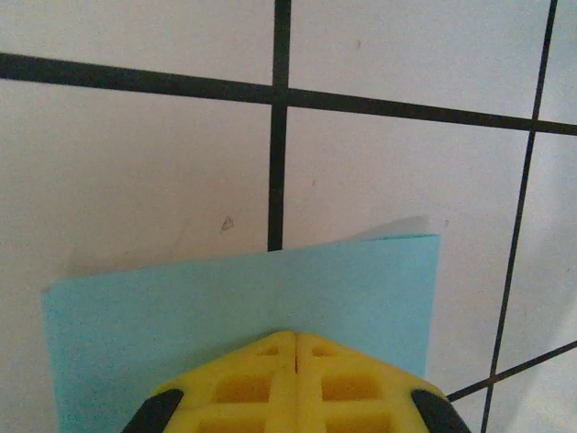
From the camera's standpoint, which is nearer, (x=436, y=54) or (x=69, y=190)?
(x=69, y=190)

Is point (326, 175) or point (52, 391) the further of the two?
point (326, 175)

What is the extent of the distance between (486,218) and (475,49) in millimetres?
54

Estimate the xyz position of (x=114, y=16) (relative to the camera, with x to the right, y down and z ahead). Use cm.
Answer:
(-3.0, -3.5, 6.3)

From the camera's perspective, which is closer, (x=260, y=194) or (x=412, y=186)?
(x=260, y=194)

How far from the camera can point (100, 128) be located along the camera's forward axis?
0.065m

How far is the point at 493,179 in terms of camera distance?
0.122 metres

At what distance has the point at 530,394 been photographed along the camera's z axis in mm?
164

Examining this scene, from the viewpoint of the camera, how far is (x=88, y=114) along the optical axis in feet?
0.209

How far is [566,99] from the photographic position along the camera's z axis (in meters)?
0.133

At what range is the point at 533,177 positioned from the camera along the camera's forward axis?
133 mm

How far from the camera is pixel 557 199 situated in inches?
5.66

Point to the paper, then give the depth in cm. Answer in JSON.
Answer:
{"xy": [361, 290], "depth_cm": 10.1}

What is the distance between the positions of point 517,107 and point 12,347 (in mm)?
151

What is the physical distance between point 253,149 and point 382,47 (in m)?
0.043

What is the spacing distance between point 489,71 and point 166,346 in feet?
0.390

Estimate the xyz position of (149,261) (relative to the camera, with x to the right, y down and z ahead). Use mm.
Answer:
(-28, 9, 73)

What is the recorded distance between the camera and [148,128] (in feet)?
0.225
